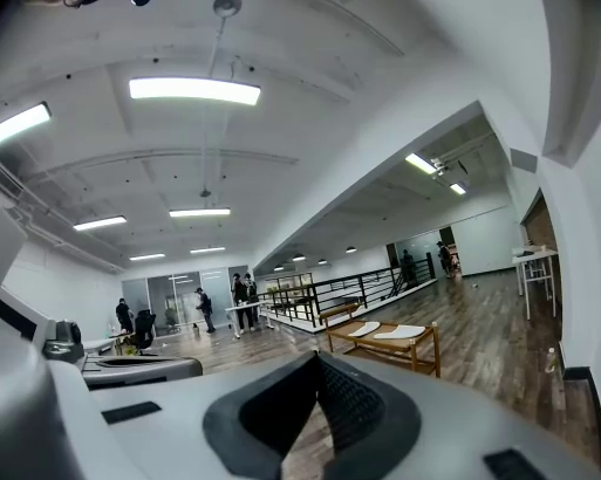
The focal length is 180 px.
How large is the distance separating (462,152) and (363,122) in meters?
2.18

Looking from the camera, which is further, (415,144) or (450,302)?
(450,302)

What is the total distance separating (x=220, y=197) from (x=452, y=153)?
5.15m

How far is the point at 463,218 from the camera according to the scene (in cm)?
426.4

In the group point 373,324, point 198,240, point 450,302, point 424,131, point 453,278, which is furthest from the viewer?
point 198,240

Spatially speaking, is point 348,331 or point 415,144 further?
point 415,144

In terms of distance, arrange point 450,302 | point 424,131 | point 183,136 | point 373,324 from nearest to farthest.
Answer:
1. point 373,324
2. point 424,131
3. point 183,136
4. point 450,302

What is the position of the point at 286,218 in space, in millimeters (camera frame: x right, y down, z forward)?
(-326, -500, 4121)

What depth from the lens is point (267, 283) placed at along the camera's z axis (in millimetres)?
5587

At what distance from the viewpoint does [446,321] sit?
6.534ft

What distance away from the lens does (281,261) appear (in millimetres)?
5766

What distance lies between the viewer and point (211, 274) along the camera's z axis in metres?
5.89

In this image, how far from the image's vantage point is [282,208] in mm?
4260

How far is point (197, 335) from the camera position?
194.05 inches

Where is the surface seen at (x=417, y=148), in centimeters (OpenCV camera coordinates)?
(115.2, -97.9, 151.8)

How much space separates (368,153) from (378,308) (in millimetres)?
3723

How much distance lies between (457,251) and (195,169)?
7.38m

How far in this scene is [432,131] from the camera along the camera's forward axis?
50.37 inches

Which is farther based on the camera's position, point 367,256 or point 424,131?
point 367,256

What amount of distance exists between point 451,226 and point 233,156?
6359 millimetres

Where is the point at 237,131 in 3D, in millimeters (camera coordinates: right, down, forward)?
(-977, -1670, 2531)

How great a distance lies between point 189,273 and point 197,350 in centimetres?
323.4

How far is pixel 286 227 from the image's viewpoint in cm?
411.4
